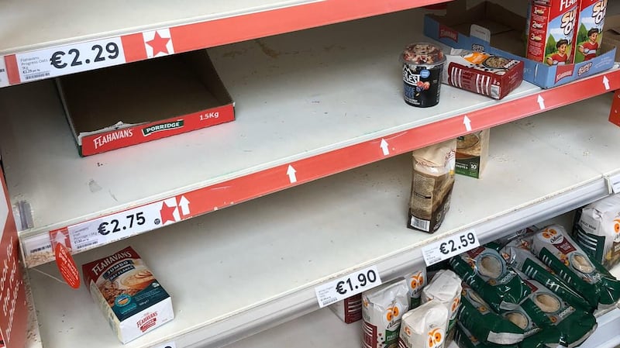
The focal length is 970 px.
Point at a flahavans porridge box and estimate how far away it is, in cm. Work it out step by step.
Position in the image: (144, 101)
Endpoints: (65, 113), (225, 88)
Size in pixels = sqrt((225 - 65)**2 + (113 - 88)**2) = 162 px
Actual size ~ 31.3 cm
Depth = focal length * actual size / size in pixels = 970 * 31.3 / 162 = 187.4 cm
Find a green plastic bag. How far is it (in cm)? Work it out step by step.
Position in the image: (542, 272)
Endpoints: (506, 244), (592, 311)
Size in pixels = sqrt((592 - 506)**2 + (311 - 244)**2) = 109 px
Actual size ~ 25.5 cm
Depth = focal length * actual size / size in pixels = 970 * 25.5 / 109 = 226.9 cm
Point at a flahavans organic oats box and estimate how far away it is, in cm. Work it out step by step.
Position in the image: (128, 294)
Endpoints: (99, 259), (155, 327)
Size in pixels = sqrt((155 - 99)**2 + (327 - 259)**2) = 88 px
Actual size ~ 15.9 cm
Depth = focal length * actual size / size in pixels = 970 * 15.9 / 88 = 175.3 cm
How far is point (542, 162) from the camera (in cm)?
222.1
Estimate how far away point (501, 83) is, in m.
1.899
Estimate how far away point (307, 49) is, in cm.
215.6
